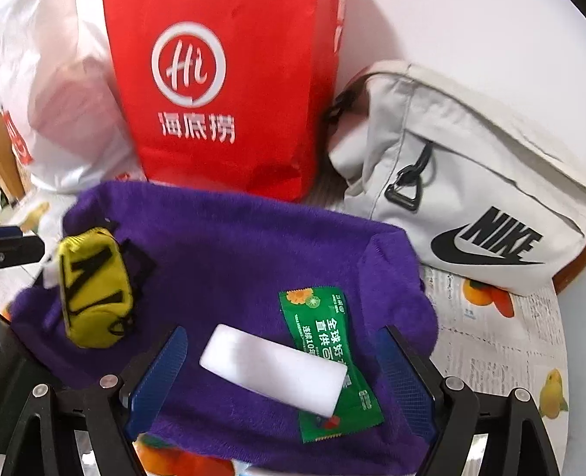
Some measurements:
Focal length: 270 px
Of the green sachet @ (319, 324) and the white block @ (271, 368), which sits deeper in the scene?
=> the green sachet
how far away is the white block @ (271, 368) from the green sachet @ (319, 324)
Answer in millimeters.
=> 77 millimeters
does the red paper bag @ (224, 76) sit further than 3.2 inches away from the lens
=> yes
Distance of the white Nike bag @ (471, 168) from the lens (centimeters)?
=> 18.1 centimeters
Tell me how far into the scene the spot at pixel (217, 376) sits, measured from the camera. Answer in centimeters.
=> 16.9 centimeters
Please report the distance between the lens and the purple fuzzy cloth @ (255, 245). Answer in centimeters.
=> 25.1 centimeters
